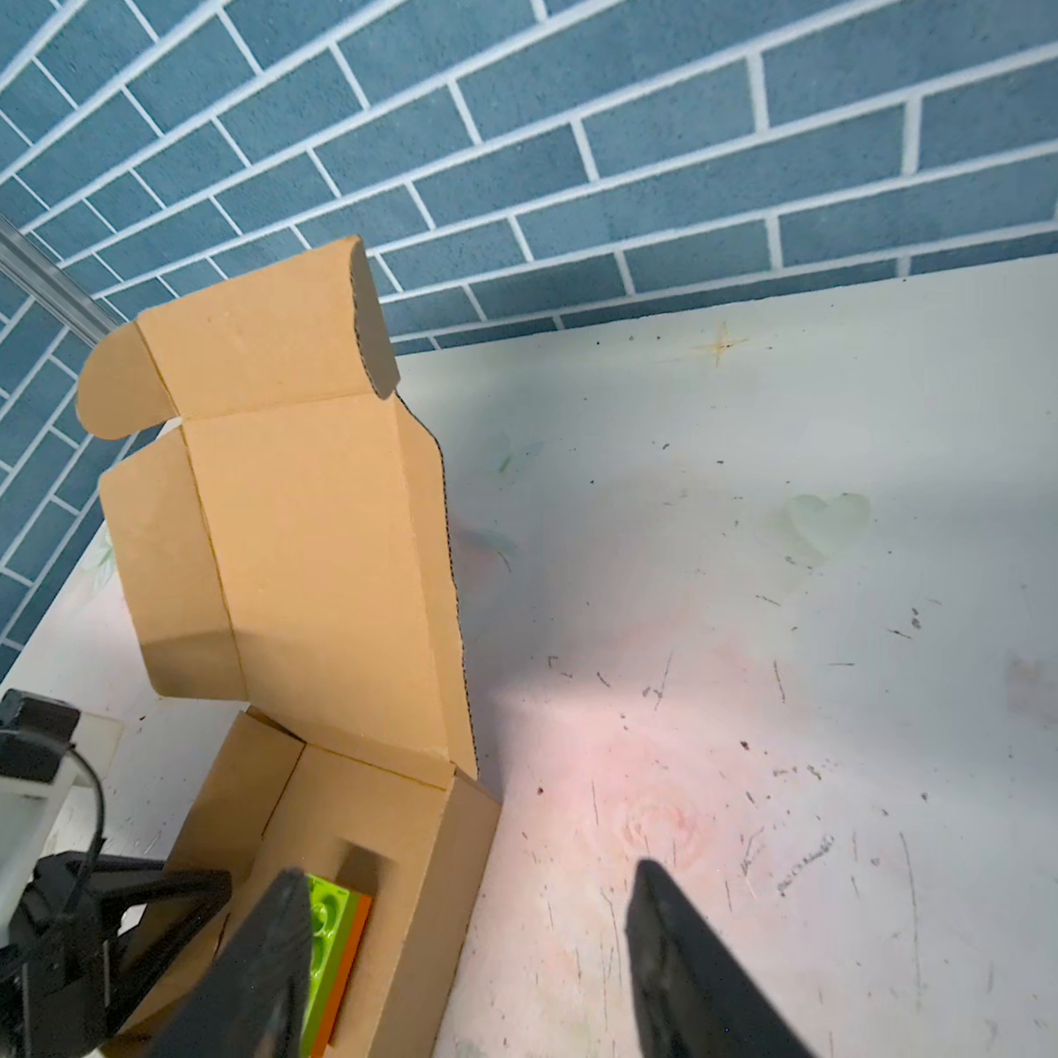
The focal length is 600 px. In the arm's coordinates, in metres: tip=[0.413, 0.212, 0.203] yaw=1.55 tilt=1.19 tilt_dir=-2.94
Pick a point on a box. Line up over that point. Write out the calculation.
Box: at (277, 512)
Going straight down, the gripper lands at: (694, 987)
Offset right in the image ≈ -0.118 m
Offset up in the image ≈ 0.167 m
Image right, in the arm's axes = (cos(yaw), sin(yaw)) = (cos(1.55), sin(1.55)) = (0.021, 1.000)
Image up, in the arm's axes = (-sin(yaw), cos(yaw)) = (-1.000, 0.021)
Move = offset right * image right + offset up * image up = -0.118 * (0.021, 1.000) + 0.167 * (-1.000, 0.021) = (-0.169, -0.114) m
Goal = tip + move = (0.413, 0.212) + (-0.169, -0.114) = (0.244, 0.098) m
Length of the move = sqrt((-0.169)^2 + (-0.114)^2) = 0.204 m
Lined up already (within 0.02 m)? 0.204 >= 0.02, so no
